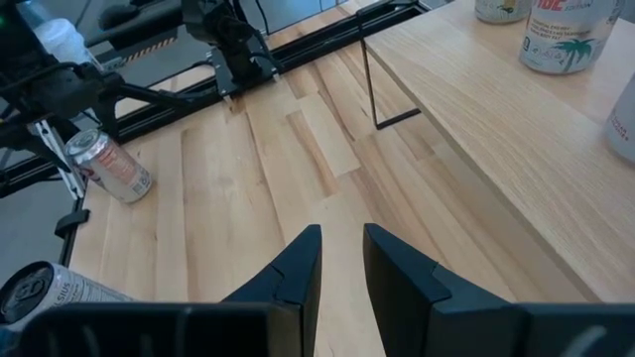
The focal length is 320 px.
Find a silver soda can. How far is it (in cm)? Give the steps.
Location: (102, 160)
Opposite edges: (94, 181), (122, 149)
Size in pixels = √((122 - 94)² + (181 - 149)²) = 43 px
Real size ≈ 6.7 cm
Distance = focal length × real size / size in pixels = 320 × 6.7 / 43 = 49.9 cm
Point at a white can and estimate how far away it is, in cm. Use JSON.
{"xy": [570, 24], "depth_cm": 23.6}
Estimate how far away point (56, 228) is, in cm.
54.4
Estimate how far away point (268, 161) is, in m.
0.52
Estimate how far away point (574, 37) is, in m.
0.24
